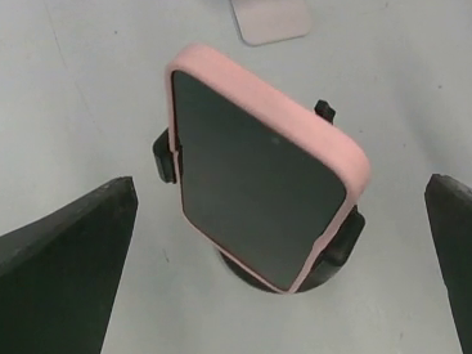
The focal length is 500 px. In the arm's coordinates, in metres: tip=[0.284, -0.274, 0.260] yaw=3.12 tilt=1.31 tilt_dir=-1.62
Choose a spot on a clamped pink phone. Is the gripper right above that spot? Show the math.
Clamped pink phone: pixel (256, 183)
Spot straight below the gripper: (267, 219)
Offset right in the image ≈ -0.005 m
Offset up in the image ≈ 0.009 m
Image right, in the arm's axes = (cos(yaw), sin(yaw)) = (cos(3.12), sin(3.12)) = (-1.000, 0.022)
Image up, in the arm's axes = (-sin(yaw), cos(yaw)) = (-0.022, -1.000)
Move = offset right * image right + offset up * image up = -0.005 * (-1.000, 0.022) + 0.009 * (-0.022, -1.000) = (0.005, -0.009) m
Target = tip + move = (0.284, -0.274) + (0.005, -0.009) = (0.289, -0.283) m
Length of the move = sqrt(0.005^2 + (-0.009)^2) = 0.010 m
Lined up (within 0.02 m)? 0.010 < 0.02, so yes
